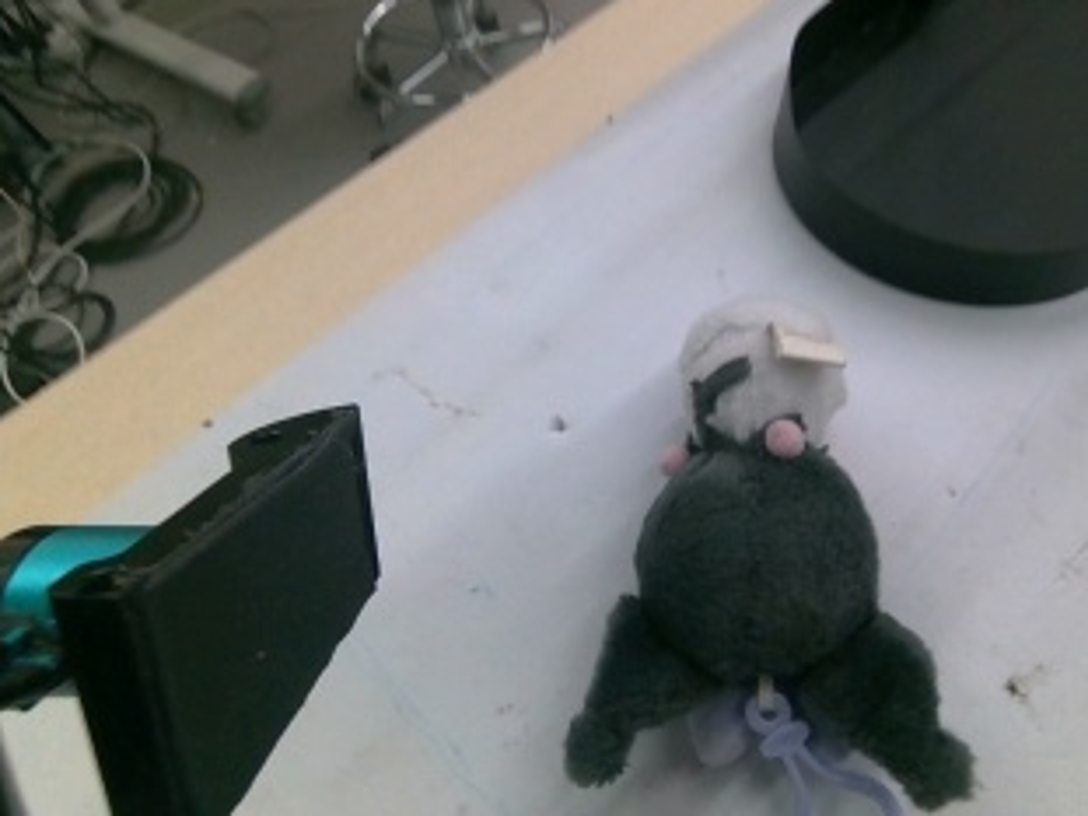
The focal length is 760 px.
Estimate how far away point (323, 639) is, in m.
0.079
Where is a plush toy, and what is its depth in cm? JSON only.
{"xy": [753, 614], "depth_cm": 17.3}
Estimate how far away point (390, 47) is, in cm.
132.4
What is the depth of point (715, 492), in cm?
18.6
